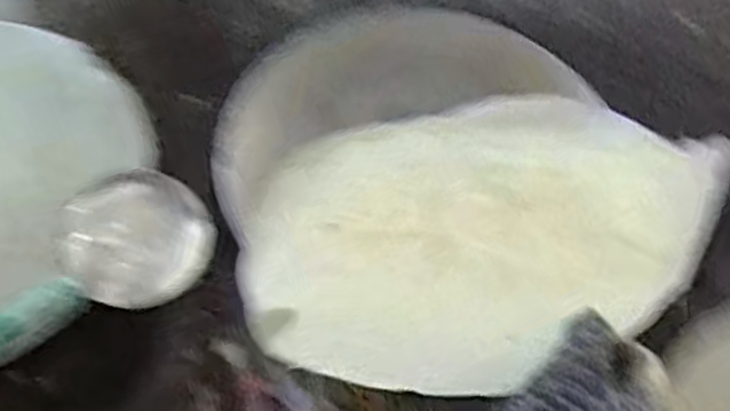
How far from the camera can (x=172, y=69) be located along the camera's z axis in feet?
3.997

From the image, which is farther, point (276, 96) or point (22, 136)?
point (276, 96)

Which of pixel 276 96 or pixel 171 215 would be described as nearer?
pixel 171 215

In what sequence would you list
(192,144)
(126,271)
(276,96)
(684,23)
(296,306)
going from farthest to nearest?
(192,144), (684,23), (276,96), (296,306), (126,271)

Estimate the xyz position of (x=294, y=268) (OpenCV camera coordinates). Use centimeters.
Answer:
(-5.4, 4.8, 61.6)

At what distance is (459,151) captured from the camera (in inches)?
28.25

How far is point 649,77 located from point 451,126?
0.486m

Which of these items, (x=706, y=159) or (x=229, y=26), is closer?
(x=706, y=159)

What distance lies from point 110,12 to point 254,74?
0.432 m

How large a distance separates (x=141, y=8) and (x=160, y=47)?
75 millimetres

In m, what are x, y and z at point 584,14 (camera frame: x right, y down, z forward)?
(0.296, -0.258, 1.056)

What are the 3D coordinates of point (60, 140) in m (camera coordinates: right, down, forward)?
(-0.292, -0.063, 0.763)

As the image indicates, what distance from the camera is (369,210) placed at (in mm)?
658

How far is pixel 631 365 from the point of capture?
0.427 meters

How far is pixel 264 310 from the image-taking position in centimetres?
58.4

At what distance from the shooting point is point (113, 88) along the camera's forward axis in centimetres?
79.1

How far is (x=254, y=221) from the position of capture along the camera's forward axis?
0.676 meters

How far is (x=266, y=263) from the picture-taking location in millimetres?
627

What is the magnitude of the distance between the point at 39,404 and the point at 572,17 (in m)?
0.793

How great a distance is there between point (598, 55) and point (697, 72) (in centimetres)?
14.4

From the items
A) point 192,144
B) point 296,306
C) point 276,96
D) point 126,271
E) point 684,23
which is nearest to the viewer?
point 126,271

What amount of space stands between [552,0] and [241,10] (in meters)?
0.434

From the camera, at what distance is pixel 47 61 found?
30.52 inches
